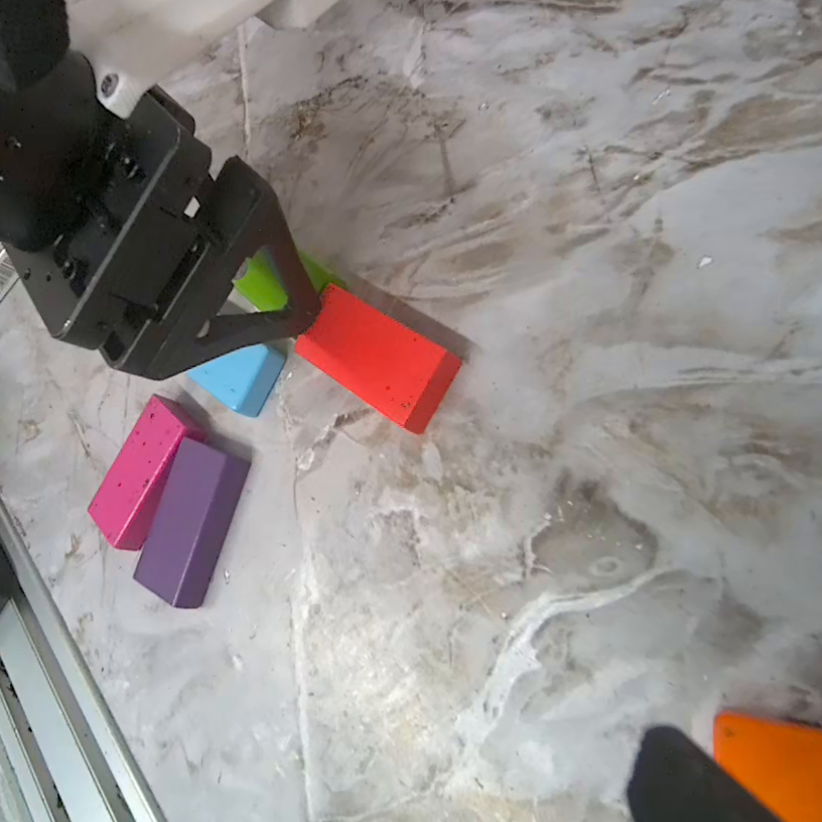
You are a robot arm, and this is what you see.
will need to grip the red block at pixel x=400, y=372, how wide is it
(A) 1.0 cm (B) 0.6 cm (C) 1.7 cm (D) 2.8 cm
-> (D)
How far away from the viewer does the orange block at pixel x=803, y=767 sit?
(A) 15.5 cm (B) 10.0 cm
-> (A)
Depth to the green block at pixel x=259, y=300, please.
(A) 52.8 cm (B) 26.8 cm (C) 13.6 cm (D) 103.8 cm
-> (B)
